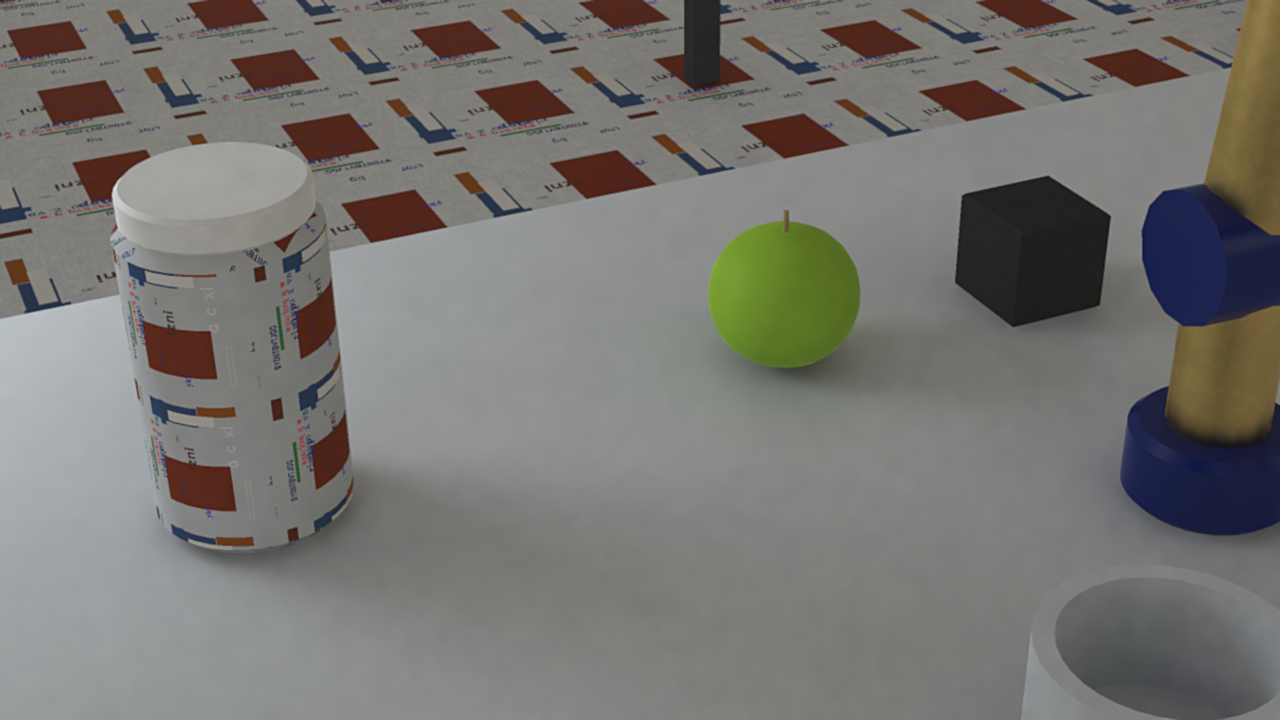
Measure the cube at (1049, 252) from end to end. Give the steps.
Physical size ≈ 7.1 cm
Edge pixels: (958, 245), (1105, 257)
Size in pixels = √((1105 − 958)² + (257 − 245)²) = 147 px
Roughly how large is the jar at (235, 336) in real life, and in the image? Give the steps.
Physical size ≈ 16.3 cm
Edge pixels: (204, 144), (271, 549)
Size in pixels = √((271 − 204)² + (549 − 144)²) = 411 px
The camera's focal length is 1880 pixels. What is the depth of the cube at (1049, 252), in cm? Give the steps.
Depth = focal length × physical size ÷ size in pixels = 1880 × 7.1 ÷ 147 = 90.8 cm
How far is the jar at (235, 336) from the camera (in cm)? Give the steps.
Depth = focal length × physical size ÷ size in pixels = 1880 × 16.3 ÷ 411 = 74.6 cm
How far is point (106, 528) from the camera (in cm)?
77.8
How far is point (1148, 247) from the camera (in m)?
0.745
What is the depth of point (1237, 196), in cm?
70.3
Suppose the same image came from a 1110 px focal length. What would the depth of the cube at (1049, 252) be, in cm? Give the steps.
Depth = focal length × physical size ÷ size in pixels = 1110 × 7.1 ÷ 147 = 53.6 cm
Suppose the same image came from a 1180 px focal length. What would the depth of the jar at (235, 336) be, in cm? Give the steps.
Depth = focal length × physical size ÷ size in pixels = 1180 × 16.3 ÷ 411 = 46.8 cm
